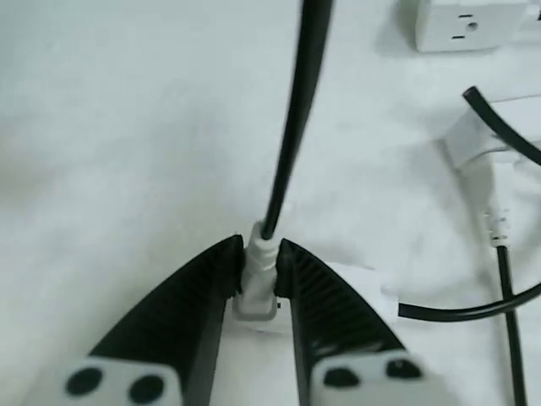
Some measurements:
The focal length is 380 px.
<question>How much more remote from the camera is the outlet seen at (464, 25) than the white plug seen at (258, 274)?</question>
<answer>by 0.07 metres</answer>
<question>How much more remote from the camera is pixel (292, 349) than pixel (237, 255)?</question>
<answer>by 0.03 metres</answer>
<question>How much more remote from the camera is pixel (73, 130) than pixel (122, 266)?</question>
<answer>by 0.04 metres</answer>
